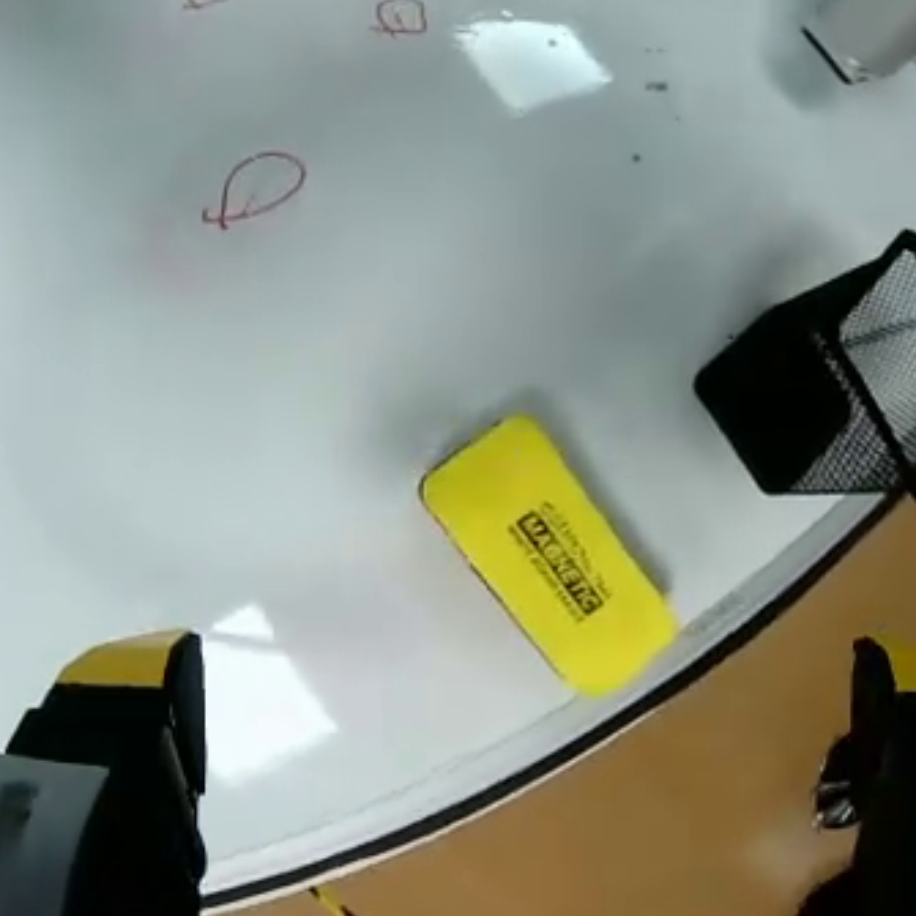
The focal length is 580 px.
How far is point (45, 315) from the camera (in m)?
0.193
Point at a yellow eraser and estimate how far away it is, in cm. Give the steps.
Pixel: (504, 493)
Edges: (501, 597), (604, 520)
Span in the image = √((604 - 501)² + (597 - 520)²) = 129 px
Actual span ≈ 4.7 cm
Depth = focal length × actual span / span in the image = 580 × 4.7 / 129 = 21.1 cm
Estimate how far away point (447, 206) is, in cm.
24.3
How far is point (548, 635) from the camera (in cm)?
20.0
